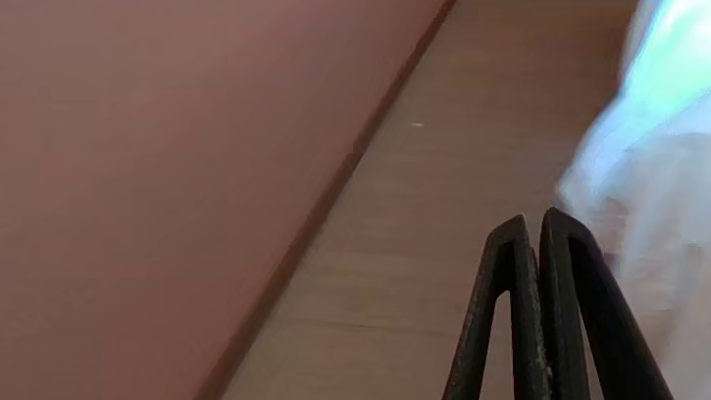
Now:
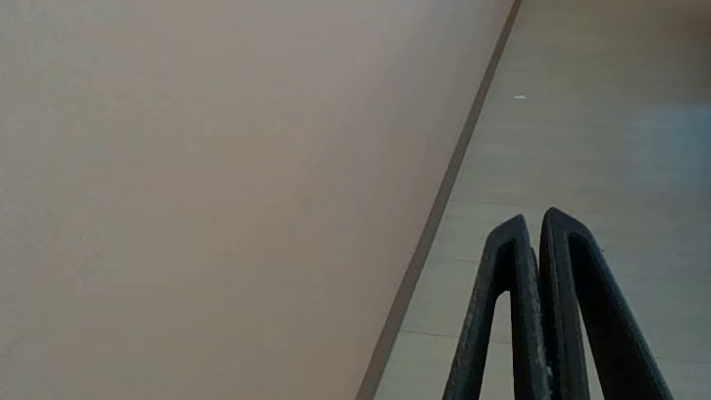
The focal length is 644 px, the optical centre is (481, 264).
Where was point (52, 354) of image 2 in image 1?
out of view
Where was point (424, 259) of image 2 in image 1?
[267, 319]
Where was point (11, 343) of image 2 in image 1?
out of view
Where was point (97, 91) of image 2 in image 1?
out of view
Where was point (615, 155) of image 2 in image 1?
[506, 191]
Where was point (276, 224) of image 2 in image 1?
out of view
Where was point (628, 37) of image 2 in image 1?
[549, 55]
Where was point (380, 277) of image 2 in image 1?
[179, 356]
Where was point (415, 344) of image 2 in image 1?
out of view
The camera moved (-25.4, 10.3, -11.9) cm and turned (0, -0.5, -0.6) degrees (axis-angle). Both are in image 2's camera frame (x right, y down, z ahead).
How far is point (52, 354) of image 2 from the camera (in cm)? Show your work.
Same point in image 1: out of view, so can't triangulate
Depth by eye ≈ 37.0 cm
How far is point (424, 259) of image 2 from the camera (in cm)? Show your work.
Same point in image 1: (267, 319)
Lens distortion: small
With the camera's turn undone = (267, 319) rotated by (0, 0.5, 0.6) degrees = (273, 317)
Shift in x = 273 − 424 = -151 px
Pixels from centre = 273 − 481 = -208 px
Depth = (focal length × move right − pixels from centre × move ahead) / shift = (644 × (-25.4) − (-208) × (-11.9)) / (-151) = (-16357.6 − 2475.2) / (-151) = -18832.8 / (-151) = 124.7 cm
